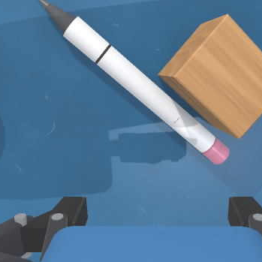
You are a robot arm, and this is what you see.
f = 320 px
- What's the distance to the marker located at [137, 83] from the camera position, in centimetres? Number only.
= 18.3
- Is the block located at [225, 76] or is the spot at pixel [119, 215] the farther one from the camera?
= spot at pixel [119, 215]
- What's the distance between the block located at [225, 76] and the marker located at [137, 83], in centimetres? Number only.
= 4.9
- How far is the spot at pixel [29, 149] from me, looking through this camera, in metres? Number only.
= 0.196
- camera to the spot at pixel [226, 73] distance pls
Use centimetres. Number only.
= 16.0
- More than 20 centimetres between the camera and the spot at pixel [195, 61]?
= no
